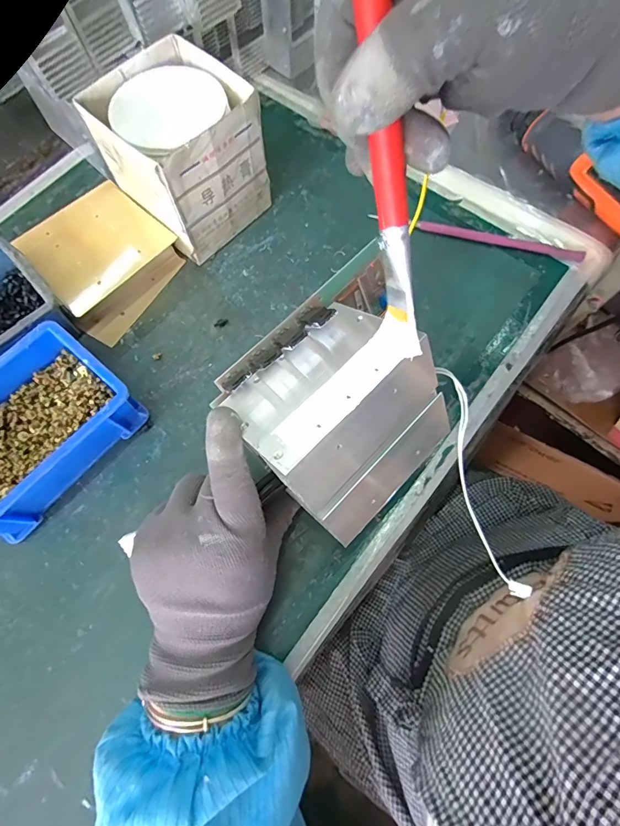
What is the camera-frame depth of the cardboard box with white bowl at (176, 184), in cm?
37.0
